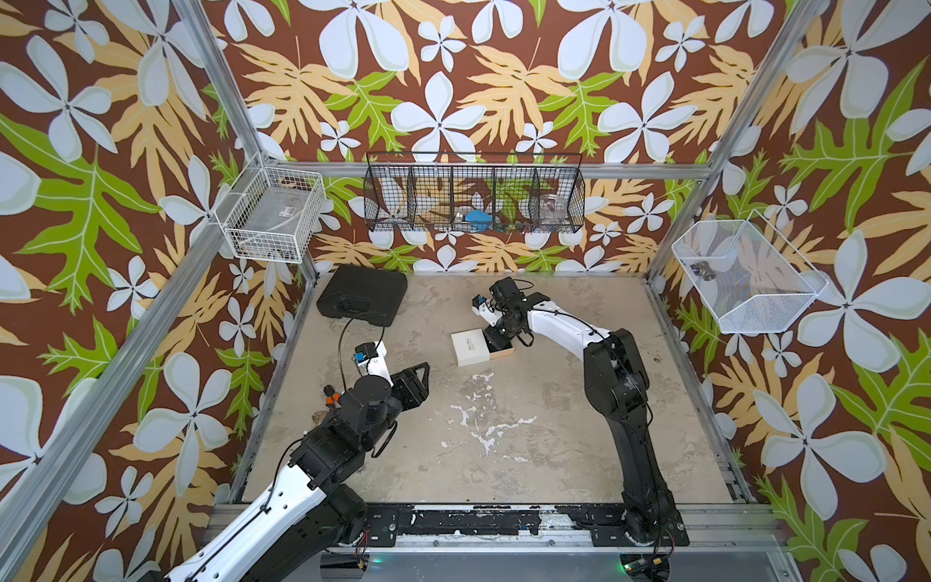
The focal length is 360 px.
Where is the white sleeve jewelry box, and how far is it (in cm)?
(470, 346), 100.7 cm
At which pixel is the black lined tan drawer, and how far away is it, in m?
(507, 348), 1.008 m
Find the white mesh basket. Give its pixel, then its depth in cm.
(749, 279), 83.4 cm
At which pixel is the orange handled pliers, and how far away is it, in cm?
(330, 396), 93.3 cm
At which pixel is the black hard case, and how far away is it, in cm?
(362, 292), 112.5 cm
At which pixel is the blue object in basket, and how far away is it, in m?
(479, 219), 0.956 m
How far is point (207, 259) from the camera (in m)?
0.712
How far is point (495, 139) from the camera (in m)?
0.904
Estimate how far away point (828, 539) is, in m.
0.648
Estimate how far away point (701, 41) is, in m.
0.742
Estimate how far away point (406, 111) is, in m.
0.847
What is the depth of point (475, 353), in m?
1.000
